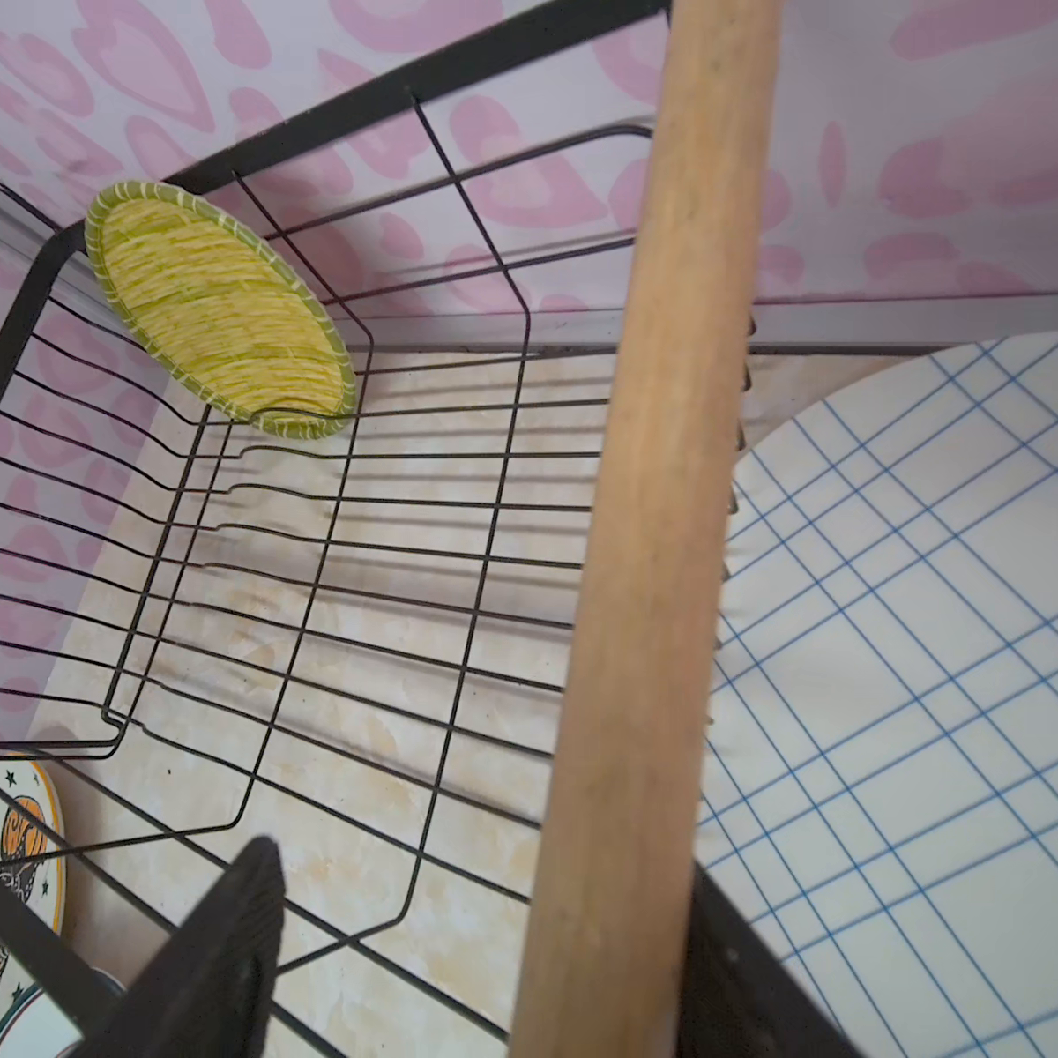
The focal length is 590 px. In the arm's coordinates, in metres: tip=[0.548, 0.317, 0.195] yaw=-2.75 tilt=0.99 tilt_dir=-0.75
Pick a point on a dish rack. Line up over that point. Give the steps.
Dish rack: at (315, 614)
Spot straight below the gripper: (691, 825)
Gap right in the picture ≈ -0.211 m
Gap up in the picture ≈ 0.111 m
Picture right, in the arm's axes = (cos(yaw), sin(yaw)) = (cos(-2.75), sin(-2.75)) = (-0.924, -0.382)
Picture up, in the arm's axes = (-sin(yaw), cos(yaw)) = (0.382, -0.924)
Move = gap right × picture right + gap up × picture up = -0.211 × (-0.924, -0.382) + 0.111 × (0.382, -0.924) = (0.237, -0.022) m
Target = tip + move = (0.548, 0.317) + (0.237, -0.022) = (0.785, 0.295) m
Length of the move = √(0.237² + (-0.022)²) = 0.238 m
Lined up to begin with (within 0.02 m)? 0.238 ≥ 0.02, so no
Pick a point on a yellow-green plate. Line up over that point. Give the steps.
Yellow-green plate: at (221, 310)
Spot straight below the gripper: (691, 825)
Gap right in the picture ≈ -0.219 m
Gap up in the picture ≈ 0.272 m
Picture right, in the arm's axes = (cos(yaw), sin(yaw)) = (cos(-2.75), sin(-2.75)) = (-0.924, -0.382)
Picture up, in the arm's axes = (-sin(yaw), cos(yaw)) = (0.382, -0.924)
Move = gap right × picture right + gap up × picture up = -0.219 × (-0.924, -0.382) + 0.272 × (0.382, -0.924) = (0.306, -0.168) m
Target = tip + move = (0.548, 0.317) + (0.306, -0.168) = (0.854, 0.149) m
Length of the move = √(0.306² + (-0.168)²) = 0.349 m
Lined up to begin with (within 0.02 m)? 0.349 ≥ 0.02, so no
